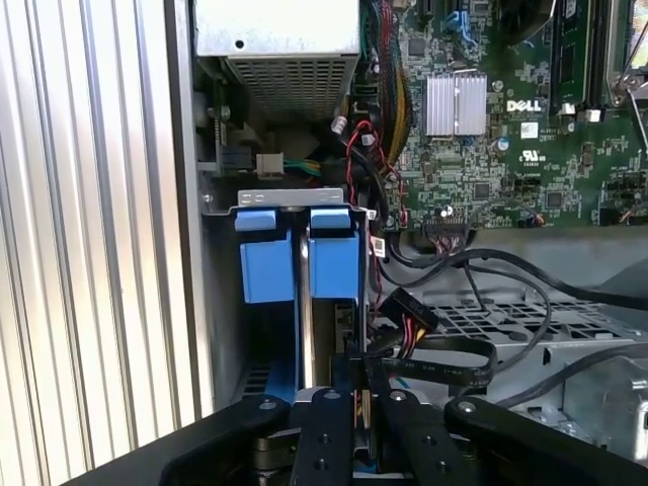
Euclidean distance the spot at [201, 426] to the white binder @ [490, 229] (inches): no white binder in this image
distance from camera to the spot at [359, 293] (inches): 7
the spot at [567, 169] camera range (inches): 12
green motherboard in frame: yes
